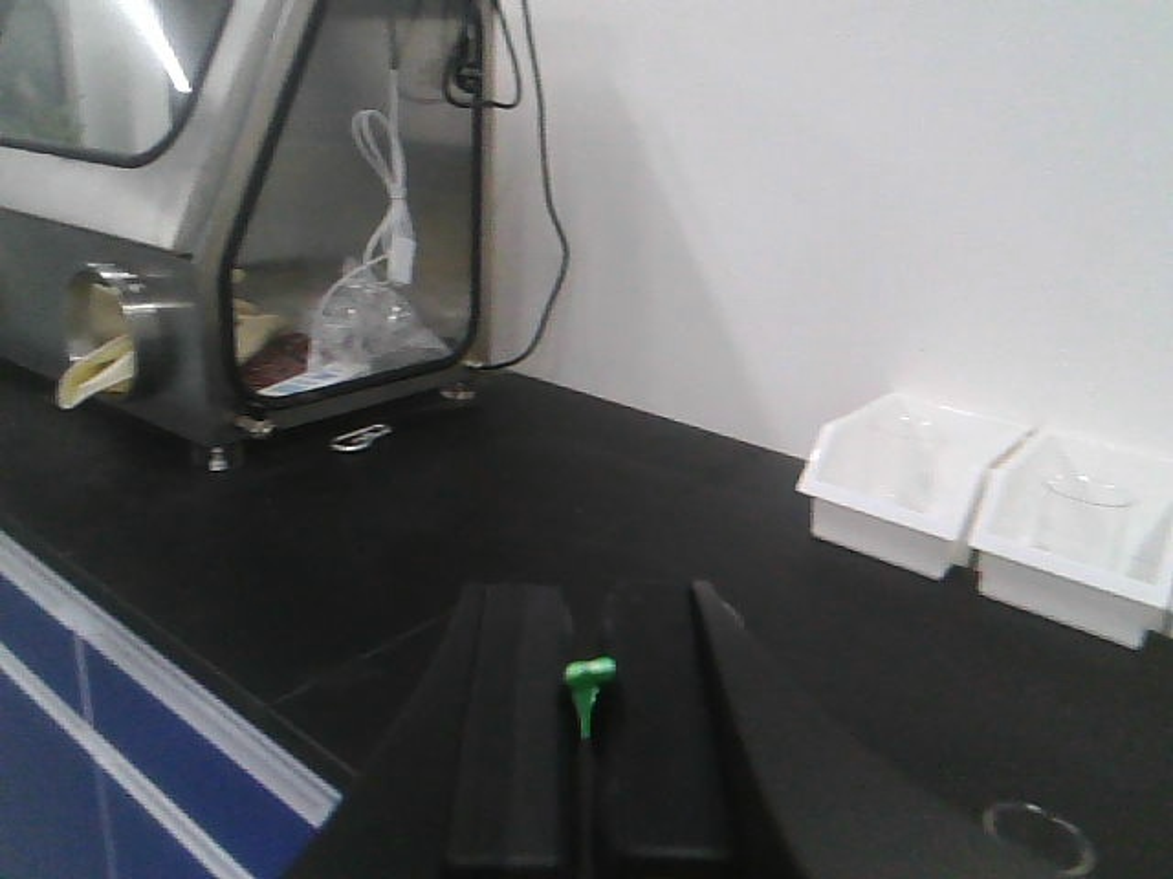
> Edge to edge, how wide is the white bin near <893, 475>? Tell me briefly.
155 mm or so.
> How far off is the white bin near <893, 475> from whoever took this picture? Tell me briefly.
974 mm or so.
